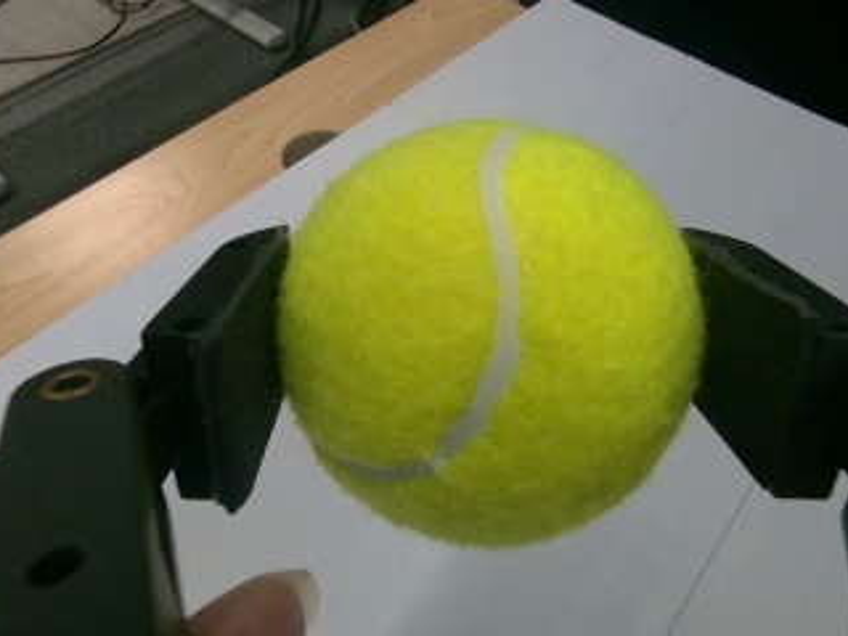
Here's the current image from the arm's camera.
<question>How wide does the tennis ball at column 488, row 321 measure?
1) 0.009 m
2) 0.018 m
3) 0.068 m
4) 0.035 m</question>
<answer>3</answer>
